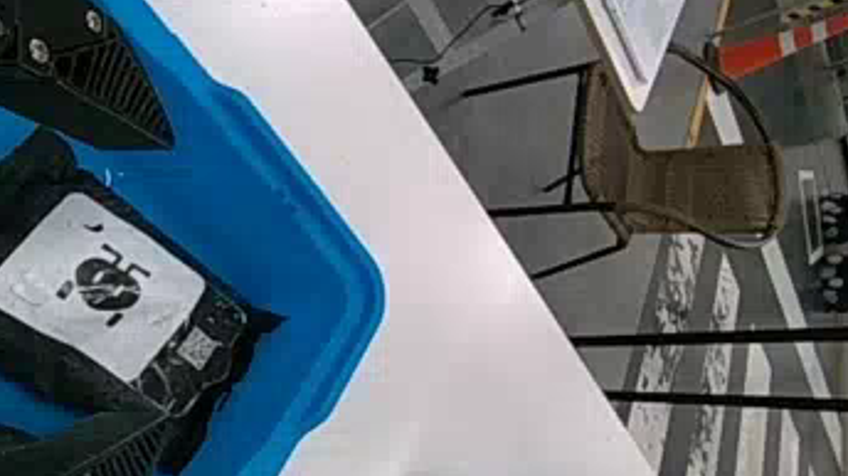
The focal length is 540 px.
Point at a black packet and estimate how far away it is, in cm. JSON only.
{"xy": [38, 210], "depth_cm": 20.0}
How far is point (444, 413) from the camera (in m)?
0.390
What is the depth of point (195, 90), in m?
0.210
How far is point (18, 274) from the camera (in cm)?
19.2
